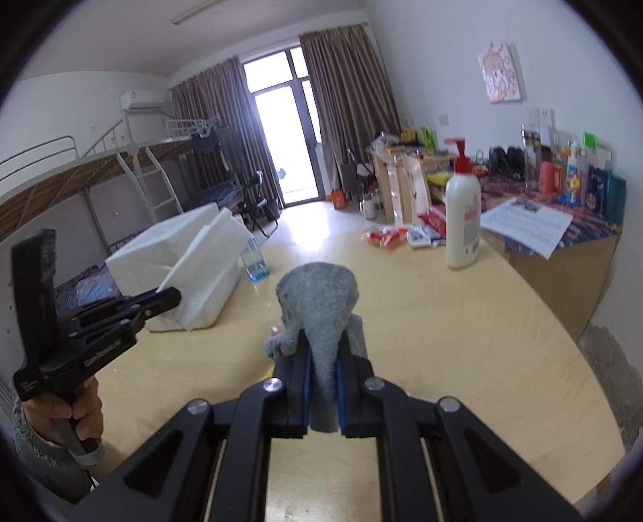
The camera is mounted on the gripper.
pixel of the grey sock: [317, 298]
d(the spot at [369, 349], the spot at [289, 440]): 5.2 inches
